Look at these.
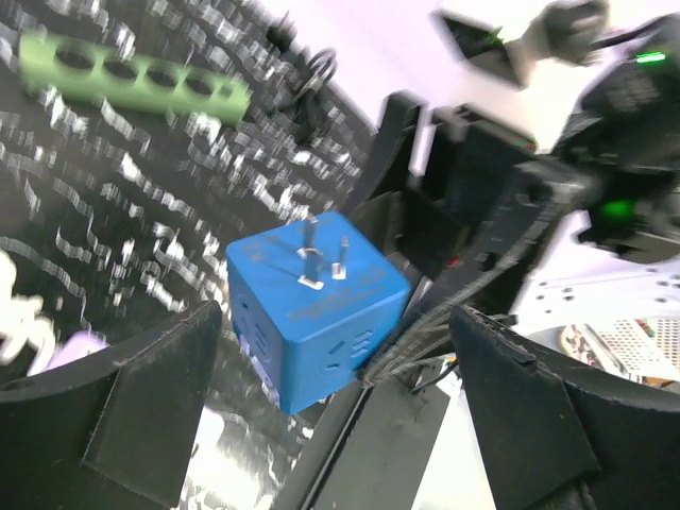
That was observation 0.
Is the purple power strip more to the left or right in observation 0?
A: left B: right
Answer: A
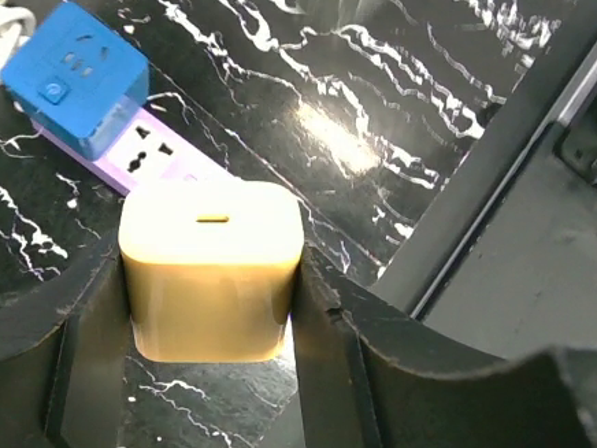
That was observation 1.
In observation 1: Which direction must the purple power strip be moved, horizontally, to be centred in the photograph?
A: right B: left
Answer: A
